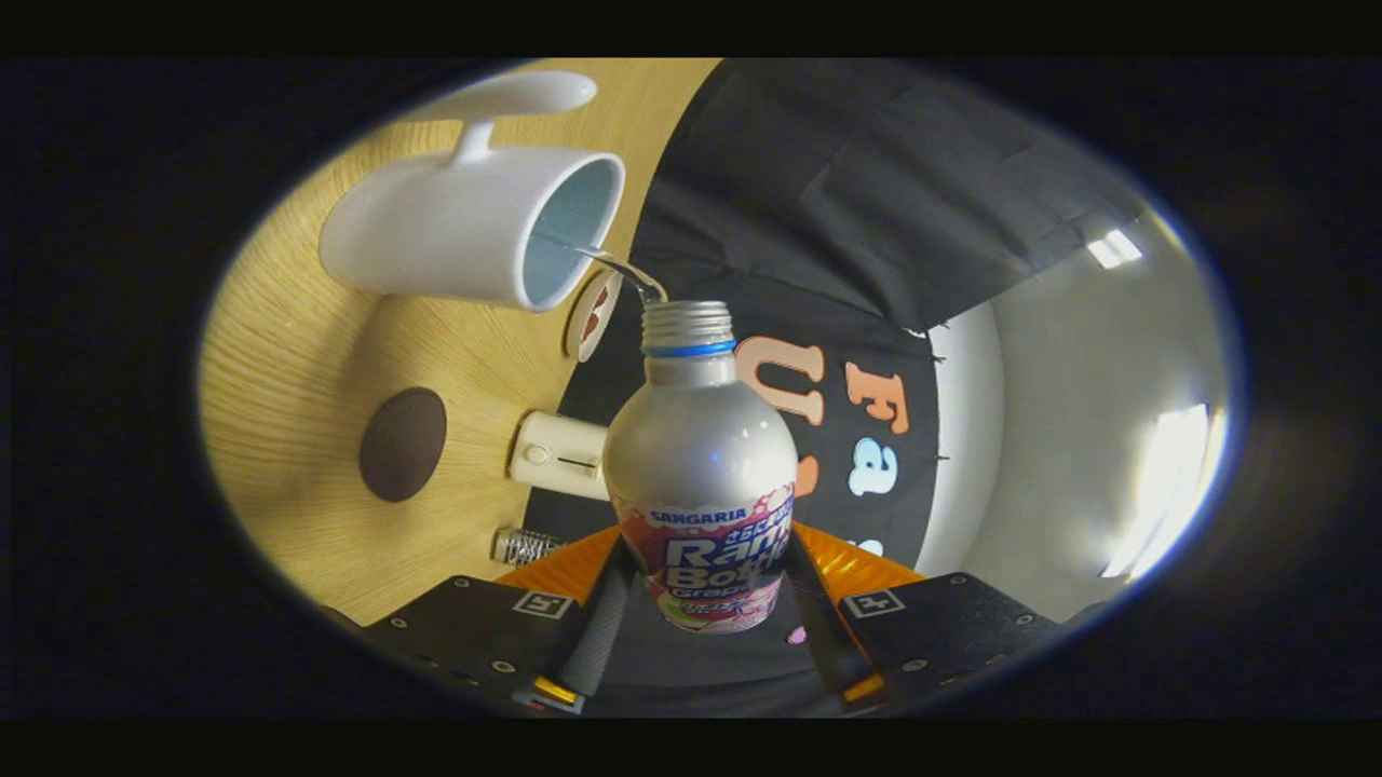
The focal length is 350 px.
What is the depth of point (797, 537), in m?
0.122
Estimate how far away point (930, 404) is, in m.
1.072
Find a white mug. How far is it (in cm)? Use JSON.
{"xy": [470, 221], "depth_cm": 6.4}
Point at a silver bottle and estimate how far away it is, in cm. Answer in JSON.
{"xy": [700, 452], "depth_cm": 9.1}
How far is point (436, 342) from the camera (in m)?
0.171
